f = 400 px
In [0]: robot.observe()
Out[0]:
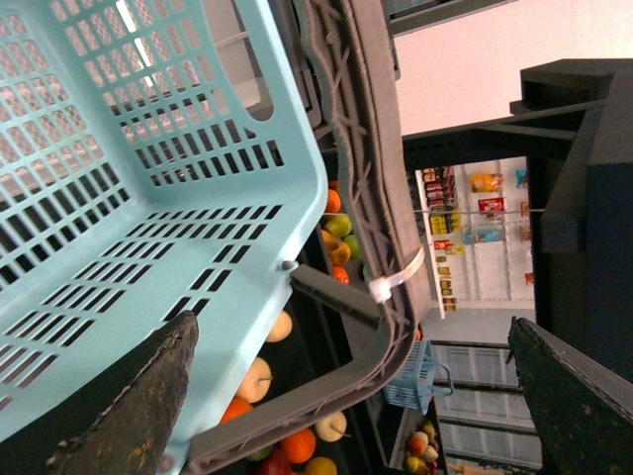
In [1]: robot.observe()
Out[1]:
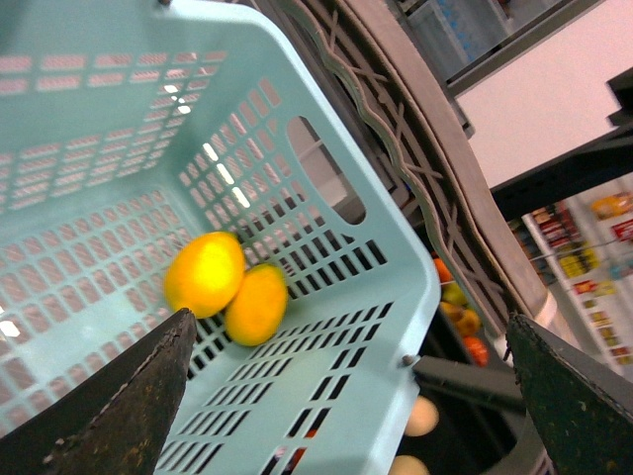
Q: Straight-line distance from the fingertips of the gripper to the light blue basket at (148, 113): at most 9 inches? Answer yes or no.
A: No
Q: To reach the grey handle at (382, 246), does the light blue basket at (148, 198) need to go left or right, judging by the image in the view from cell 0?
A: right
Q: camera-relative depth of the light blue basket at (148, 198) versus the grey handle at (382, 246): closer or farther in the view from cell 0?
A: farther
